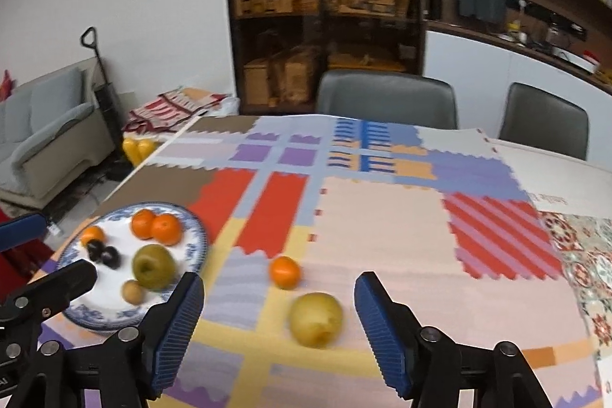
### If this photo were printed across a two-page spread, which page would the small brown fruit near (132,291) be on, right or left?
left

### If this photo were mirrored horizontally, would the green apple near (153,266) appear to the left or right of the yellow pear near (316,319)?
right

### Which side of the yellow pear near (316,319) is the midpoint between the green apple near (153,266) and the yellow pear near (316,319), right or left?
left

